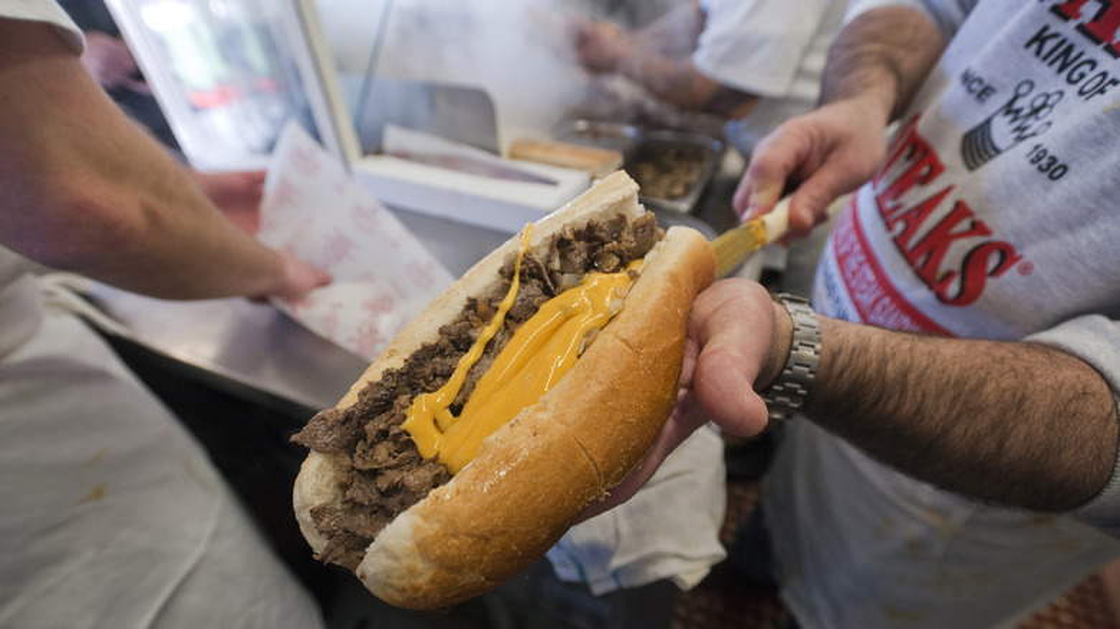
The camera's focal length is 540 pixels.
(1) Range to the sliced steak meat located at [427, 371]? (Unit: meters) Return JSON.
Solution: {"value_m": 0.271}
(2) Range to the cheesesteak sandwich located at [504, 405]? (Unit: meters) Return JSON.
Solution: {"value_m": 0.252}
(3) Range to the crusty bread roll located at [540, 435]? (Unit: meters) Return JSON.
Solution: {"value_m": 0.238}
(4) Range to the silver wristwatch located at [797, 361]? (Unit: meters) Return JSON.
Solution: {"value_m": 0.288}
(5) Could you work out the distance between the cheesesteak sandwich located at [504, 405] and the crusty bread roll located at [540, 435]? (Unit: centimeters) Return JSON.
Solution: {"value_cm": 2.4}
